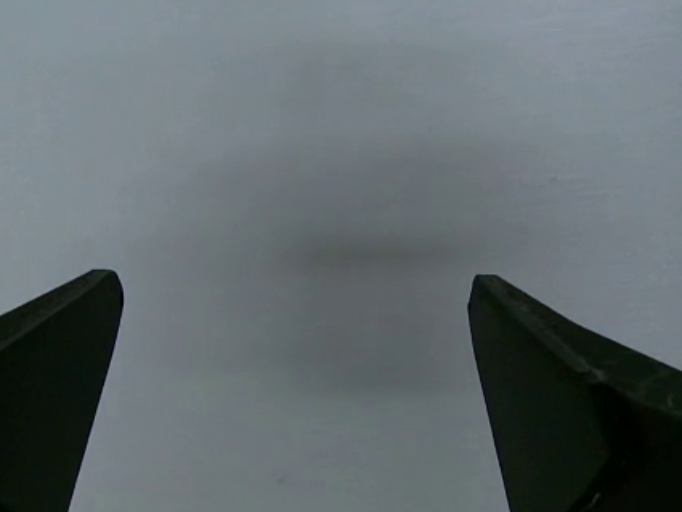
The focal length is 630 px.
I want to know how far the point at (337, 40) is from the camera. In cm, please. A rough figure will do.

Close to 27 centimeters.

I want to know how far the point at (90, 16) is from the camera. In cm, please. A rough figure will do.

Close to 28 centimeters.

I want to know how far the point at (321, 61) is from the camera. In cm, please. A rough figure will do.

Close to 28 centimeters.

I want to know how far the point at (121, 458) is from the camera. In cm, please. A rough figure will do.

Close to 37 centimeters.

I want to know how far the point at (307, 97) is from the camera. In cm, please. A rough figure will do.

Close to 28 centimeters.

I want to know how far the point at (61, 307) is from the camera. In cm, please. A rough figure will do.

Close to 12 centimeters.

